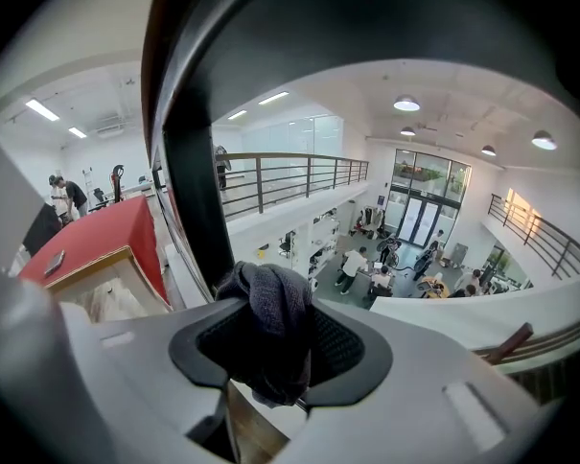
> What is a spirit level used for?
It is used to check whether a surface is perfectly horizontal or vertical.
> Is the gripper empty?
No, it's holding dark cloth.
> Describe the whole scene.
A wide-angle view looks from an upper level down into a white, high-ceilinged room with railings on the upper floor and tall glass doors below. Several people are gathered on the lower floor, and someone in dark clothing is at the left near a red-covered surface. In the foreground, a gripper holds a dark, bunched-up cloth.
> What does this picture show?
A gripper holds a dark piece of fabric on an upper level overlooking a bright indoor space where people are gathered below.
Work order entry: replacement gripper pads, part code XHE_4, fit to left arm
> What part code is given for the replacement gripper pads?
XHE_4
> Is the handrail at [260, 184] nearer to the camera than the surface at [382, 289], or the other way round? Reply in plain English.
Out of the surface at [382, 289] and the handrail at [260, 184], closest to the camera is the handrail at [260, 184].
